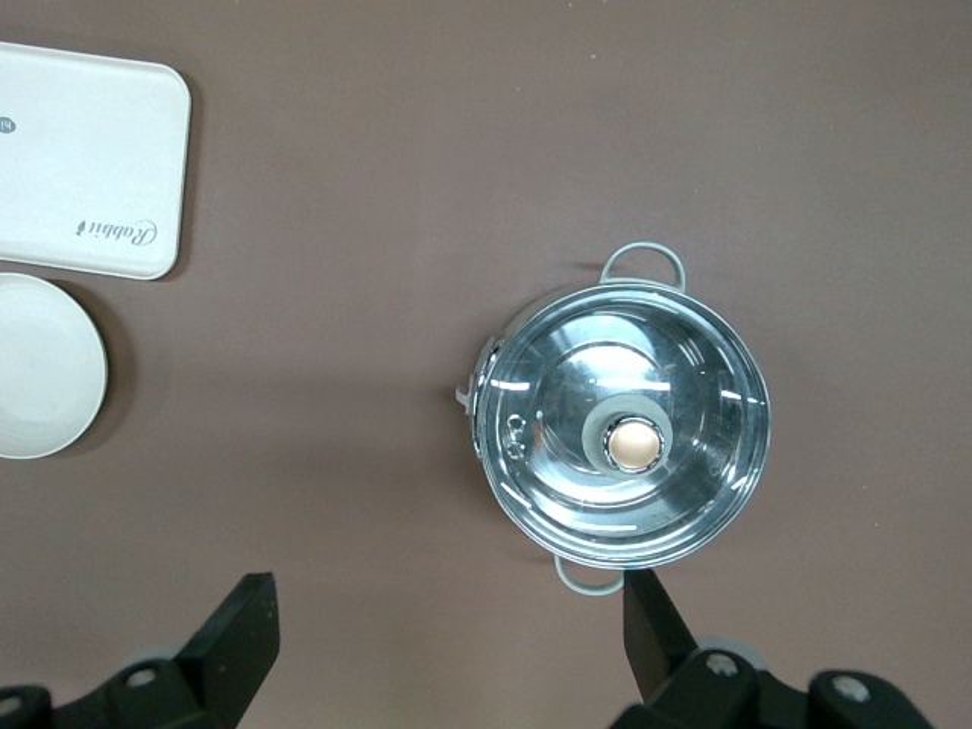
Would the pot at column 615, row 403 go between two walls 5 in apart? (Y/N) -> N.
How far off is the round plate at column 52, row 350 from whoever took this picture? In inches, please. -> 24.9
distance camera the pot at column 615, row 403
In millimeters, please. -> 452
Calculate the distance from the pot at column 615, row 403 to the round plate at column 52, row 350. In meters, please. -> 0.602
